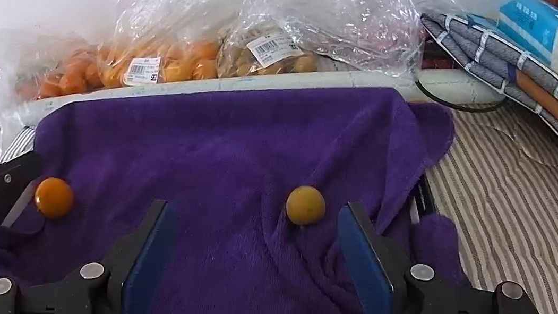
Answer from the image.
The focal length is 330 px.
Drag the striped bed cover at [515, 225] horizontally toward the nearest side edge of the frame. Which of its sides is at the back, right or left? left
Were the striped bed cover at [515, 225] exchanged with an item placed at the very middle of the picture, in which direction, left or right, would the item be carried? right
